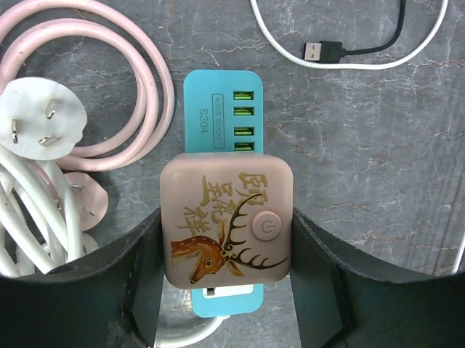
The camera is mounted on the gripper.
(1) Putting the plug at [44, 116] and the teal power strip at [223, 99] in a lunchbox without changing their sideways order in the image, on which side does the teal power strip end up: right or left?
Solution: Right
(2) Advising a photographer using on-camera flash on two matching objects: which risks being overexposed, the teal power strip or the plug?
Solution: The plug
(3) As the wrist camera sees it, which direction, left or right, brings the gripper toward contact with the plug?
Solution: Left
